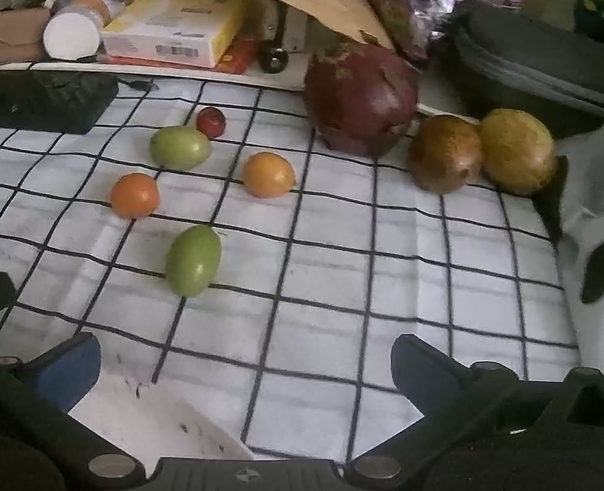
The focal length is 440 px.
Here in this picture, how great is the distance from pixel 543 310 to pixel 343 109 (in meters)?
0.171

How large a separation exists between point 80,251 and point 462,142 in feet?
0.787

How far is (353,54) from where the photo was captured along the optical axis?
0.267 metres

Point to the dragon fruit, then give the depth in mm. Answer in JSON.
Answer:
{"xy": [359, 107], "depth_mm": 266}

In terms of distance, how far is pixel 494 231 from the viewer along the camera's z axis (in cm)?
27.3

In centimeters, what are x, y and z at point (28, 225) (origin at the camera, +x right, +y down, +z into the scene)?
(-16.6, -1.1, 24.1)

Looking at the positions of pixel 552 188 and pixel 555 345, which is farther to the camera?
pixel 552 188

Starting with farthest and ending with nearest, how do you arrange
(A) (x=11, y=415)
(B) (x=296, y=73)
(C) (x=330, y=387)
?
(B) (x=296, y=73), (C) (x=330, y=387), (A) (x=11, y=415)

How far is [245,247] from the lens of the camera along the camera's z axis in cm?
24.8

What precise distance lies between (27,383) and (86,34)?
0.349 meters

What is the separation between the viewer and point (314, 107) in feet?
0.936

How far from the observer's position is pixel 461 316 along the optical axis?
0.232 m

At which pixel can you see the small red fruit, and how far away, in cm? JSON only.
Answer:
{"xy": [210, 121], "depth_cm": 29.6}

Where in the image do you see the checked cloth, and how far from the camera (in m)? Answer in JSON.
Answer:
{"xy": [373, 301], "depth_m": 0.233}

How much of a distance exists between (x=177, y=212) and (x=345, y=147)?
4.53 inches

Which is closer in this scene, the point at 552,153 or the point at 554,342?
the point at 554,342

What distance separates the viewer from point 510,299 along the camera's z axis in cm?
24.1

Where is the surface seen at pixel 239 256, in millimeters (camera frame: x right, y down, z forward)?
(-34, 6, 243)

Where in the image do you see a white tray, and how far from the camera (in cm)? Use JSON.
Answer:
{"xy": [162, 416], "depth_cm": 16.0}

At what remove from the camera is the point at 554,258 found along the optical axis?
0.264 metres

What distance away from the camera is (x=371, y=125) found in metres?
0.271
